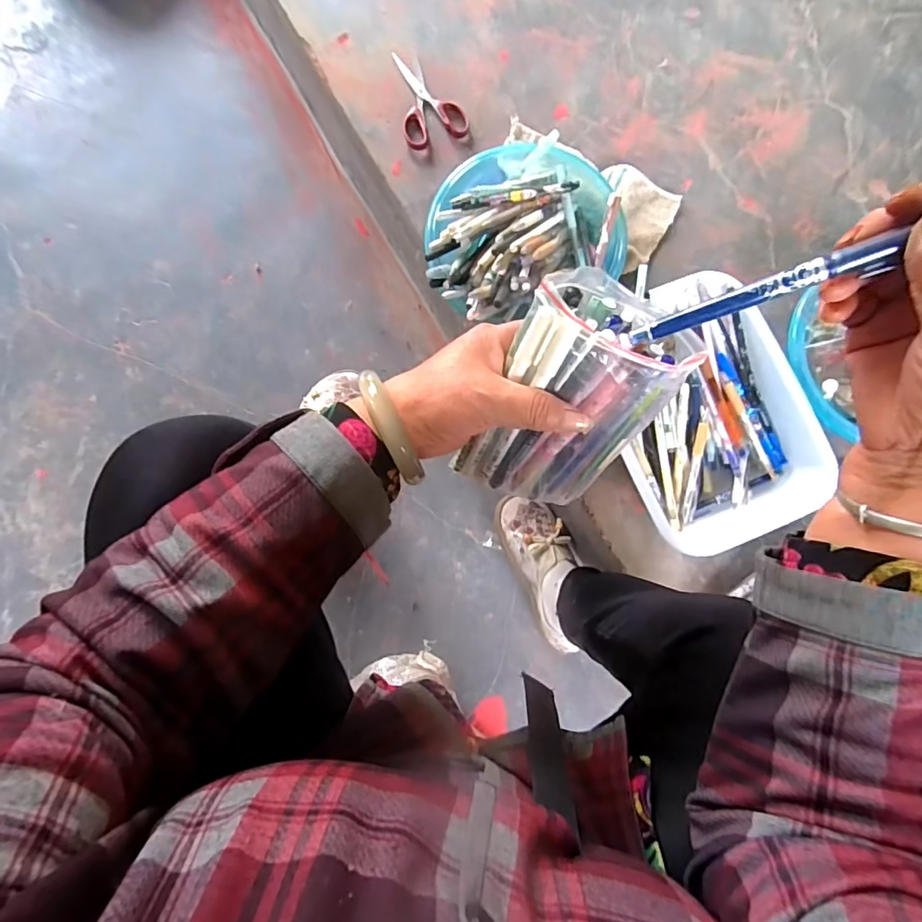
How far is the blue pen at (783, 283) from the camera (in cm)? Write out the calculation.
Opposite edges: (632, 346), (906, 244)
Real span across the view ≈ 13.1 cm
Span in pixels = √((906 - 632)² + (346 - 244)²) = 292 px
Focal length ≈ 520 px
Distance = focal length × real span / span in pixels = 520 × 13.1 / 292 = 23.3 cm
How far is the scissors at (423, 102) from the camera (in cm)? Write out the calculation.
Opposite edges: (395, 52), (411, 149)
Real span across the view ≈ 13.0 cm
Span in pixels = √((411 - 395)² + (149 - 52)²) = 98 px
Distance = focal length × real span / span in pixels = 520 × 13.0 / 98 = 69.0 cm
